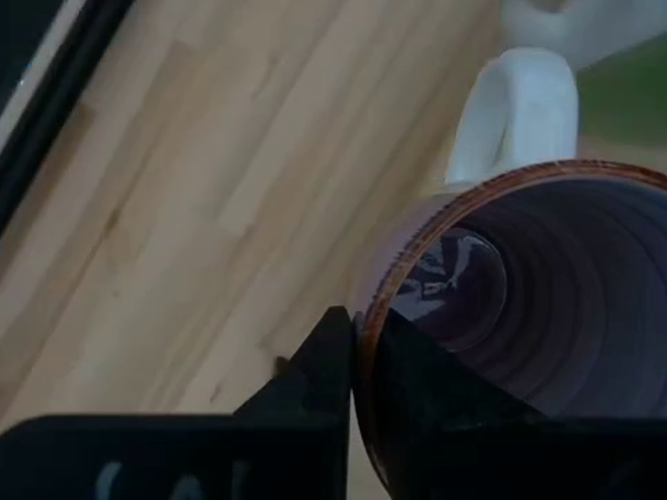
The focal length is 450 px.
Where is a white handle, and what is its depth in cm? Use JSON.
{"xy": [517, 131], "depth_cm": 9.9}
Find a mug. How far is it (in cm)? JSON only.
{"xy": [575, 272], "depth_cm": 13.2}
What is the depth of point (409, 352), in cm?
8.0
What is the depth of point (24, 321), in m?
0.34
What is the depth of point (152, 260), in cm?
33.9
